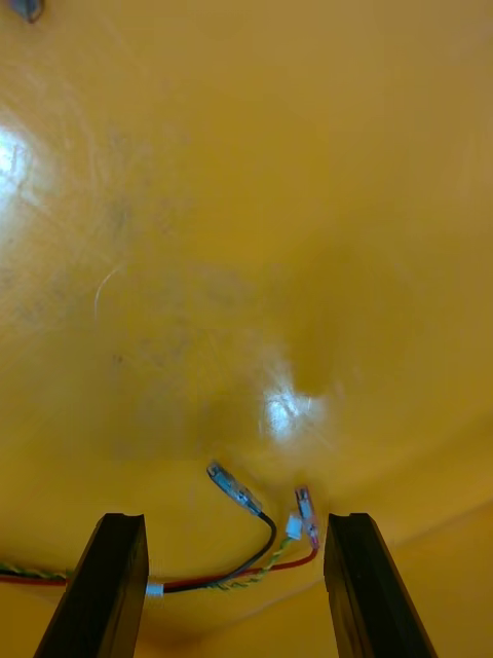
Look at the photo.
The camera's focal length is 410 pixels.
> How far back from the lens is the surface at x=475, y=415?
about 12.2 cm
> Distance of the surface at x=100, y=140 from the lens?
about 8.2 cm
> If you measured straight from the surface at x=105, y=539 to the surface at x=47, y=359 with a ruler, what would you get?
about 4.8 cm
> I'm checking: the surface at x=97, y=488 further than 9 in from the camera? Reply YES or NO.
NO
